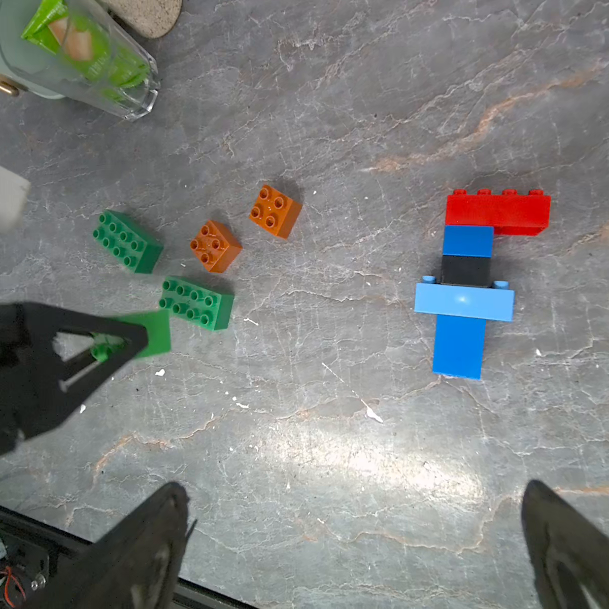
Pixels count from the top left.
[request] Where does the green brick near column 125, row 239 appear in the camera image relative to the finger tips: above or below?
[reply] above
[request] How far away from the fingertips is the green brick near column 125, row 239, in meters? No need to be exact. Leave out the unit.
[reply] 0.34
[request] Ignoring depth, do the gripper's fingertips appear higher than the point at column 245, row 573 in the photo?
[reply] yes
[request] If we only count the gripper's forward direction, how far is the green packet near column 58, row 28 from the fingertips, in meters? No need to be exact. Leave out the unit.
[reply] 0.29
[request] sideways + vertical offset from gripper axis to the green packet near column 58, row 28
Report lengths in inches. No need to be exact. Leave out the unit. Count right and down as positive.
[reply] [-10, -6]
